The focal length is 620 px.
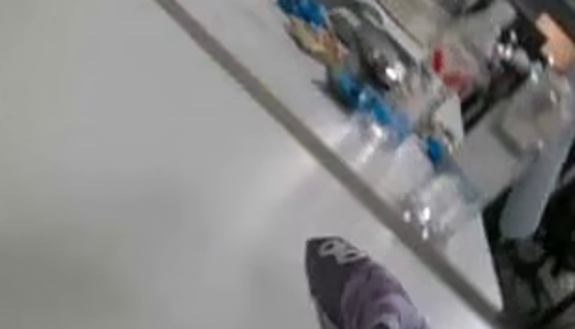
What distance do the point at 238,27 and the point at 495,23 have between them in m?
0.311

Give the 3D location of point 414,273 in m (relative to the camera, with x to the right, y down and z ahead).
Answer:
(0.111, 0.095, 0.523)

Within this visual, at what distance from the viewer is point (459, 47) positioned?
0.750 meters

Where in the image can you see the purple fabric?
(377, 322)

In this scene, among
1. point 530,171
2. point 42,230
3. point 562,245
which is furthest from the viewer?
point 562,245

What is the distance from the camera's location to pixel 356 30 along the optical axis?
1.220 meters

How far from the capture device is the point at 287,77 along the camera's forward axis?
685 mm

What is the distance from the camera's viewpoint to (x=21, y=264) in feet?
0.809

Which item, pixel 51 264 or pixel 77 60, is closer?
pixel 51 264

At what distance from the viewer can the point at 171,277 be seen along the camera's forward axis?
301 millimetres

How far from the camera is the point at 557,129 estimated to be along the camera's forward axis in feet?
1.975

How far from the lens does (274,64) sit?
0.686 metres

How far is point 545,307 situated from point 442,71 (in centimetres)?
352.0

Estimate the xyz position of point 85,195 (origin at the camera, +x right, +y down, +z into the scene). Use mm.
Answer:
(-96, 15, 304)

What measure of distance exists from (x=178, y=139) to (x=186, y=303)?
14.5 centimetres

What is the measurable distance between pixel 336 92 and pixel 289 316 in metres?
0.479

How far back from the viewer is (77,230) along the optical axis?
0.282 metres

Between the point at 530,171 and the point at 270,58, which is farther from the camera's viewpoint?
the point at 530,171
